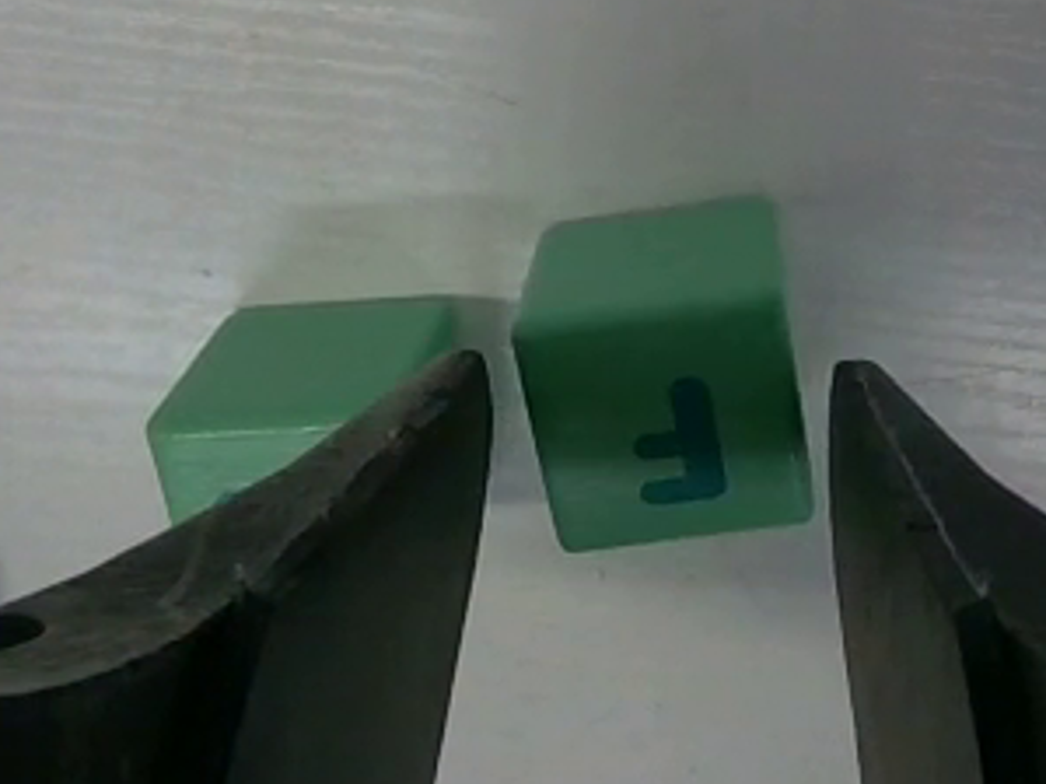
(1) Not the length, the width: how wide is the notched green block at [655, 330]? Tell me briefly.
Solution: About 3.0cm.
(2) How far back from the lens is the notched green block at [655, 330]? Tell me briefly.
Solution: Around 14.8cm.
